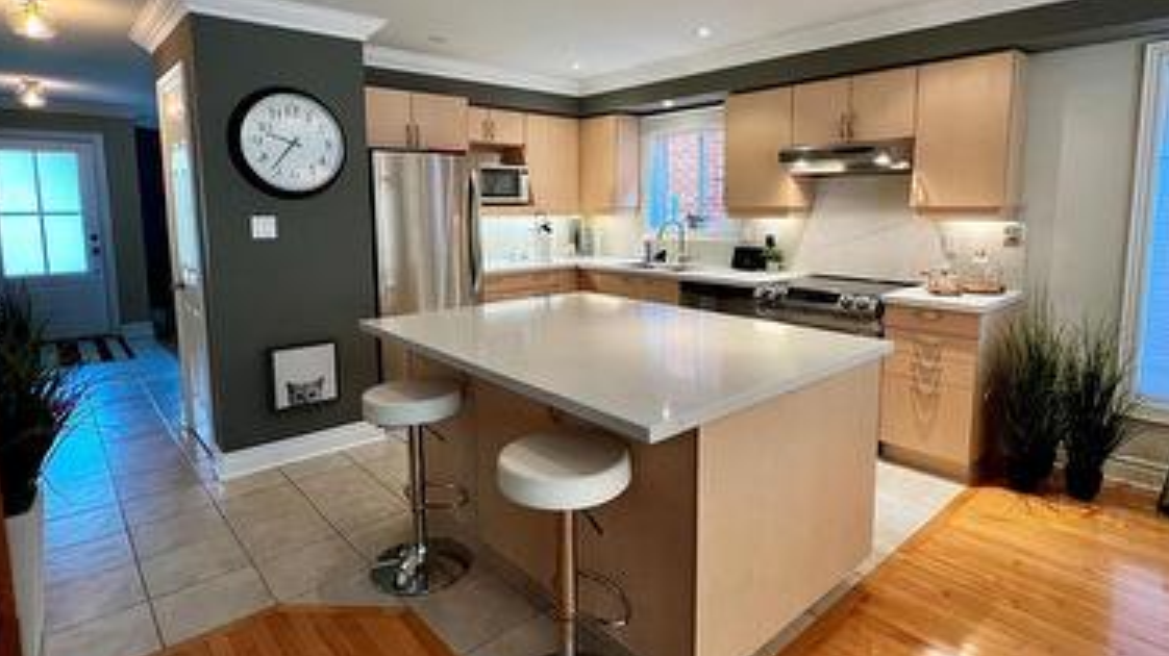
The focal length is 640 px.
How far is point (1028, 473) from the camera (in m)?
3.217
